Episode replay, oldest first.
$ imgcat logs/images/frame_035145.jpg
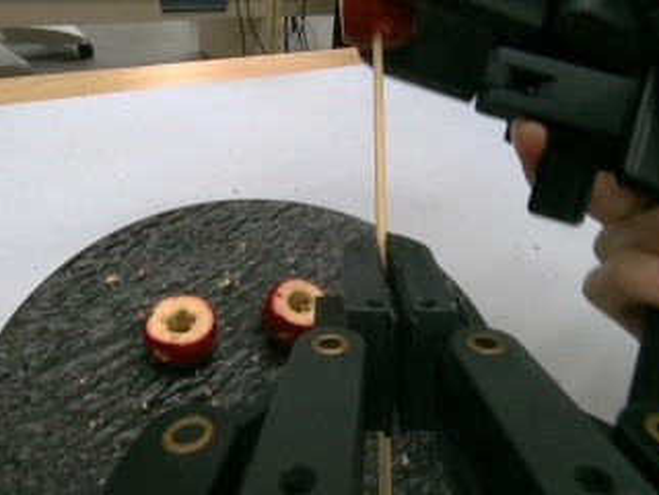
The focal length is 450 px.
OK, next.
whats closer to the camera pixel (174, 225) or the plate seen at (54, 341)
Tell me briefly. The plate seen at (54, 341) sits closer.
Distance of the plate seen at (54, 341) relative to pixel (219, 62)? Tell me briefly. Straight line: 376 mm.
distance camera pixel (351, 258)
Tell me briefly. It's roughly 94 mm from the lens.
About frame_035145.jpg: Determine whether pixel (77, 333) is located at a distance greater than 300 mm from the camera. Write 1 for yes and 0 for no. 0
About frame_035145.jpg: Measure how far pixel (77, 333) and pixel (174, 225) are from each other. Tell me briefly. Around 73 mm.
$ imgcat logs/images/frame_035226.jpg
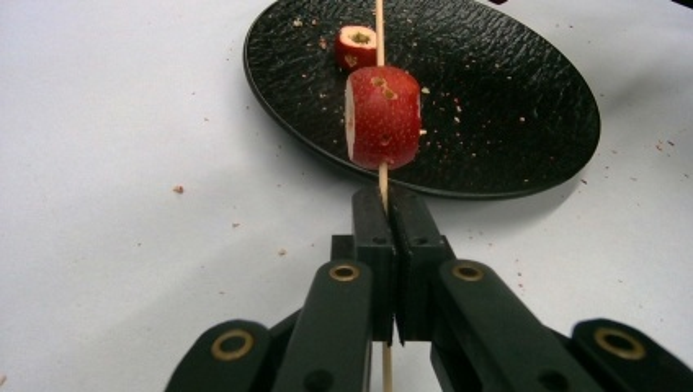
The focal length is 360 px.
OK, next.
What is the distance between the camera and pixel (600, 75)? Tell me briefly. I'd say 275 mm.
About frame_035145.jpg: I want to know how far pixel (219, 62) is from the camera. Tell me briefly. Roughly 475 mm.
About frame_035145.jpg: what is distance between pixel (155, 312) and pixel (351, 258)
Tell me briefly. Straight line: 122 mm.
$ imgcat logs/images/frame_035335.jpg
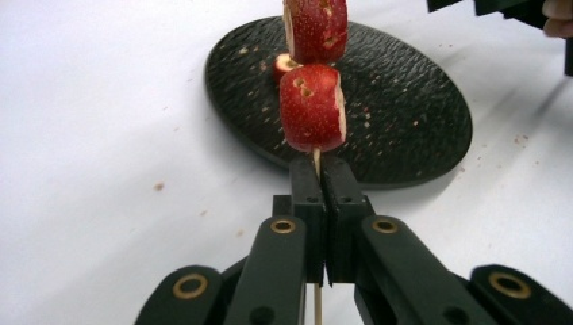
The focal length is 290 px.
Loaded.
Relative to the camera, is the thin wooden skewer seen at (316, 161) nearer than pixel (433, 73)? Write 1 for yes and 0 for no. 1
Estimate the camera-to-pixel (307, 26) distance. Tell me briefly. About 85 mm from the camera.
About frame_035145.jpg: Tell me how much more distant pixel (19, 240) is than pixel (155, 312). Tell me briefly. About 53 mm.
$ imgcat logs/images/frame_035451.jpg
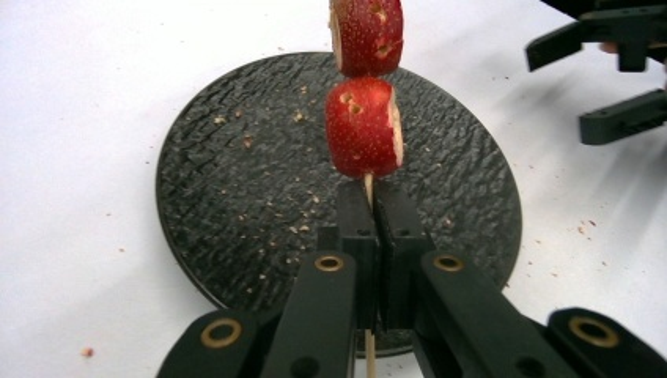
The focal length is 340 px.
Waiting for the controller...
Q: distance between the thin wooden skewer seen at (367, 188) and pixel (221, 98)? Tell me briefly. The distance is about 157 mm.
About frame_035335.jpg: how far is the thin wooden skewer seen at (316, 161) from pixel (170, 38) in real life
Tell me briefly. About 245 mm, straight-line.
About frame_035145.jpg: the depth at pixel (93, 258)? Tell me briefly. It's about 211 mm away.
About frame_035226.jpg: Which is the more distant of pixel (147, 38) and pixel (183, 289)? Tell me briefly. Pixel (147, 38).
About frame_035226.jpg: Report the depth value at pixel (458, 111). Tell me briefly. Roughly 207 mm from the viewpoint.
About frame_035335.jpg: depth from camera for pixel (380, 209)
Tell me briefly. Around 185 mm.
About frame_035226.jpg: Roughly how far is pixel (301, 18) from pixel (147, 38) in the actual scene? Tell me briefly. ~99 mm
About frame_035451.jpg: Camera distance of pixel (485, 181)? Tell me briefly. About 214 mm.
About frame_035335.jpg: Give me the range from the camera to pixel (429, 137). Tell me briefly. Somewhere near 214 mm.
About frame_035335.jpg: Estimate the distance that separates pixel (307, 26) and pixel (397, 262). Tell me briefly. They're about 67 mm apart.
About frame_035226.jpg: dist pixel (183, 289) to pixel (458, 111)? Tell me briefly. They're about 169 mm apart.
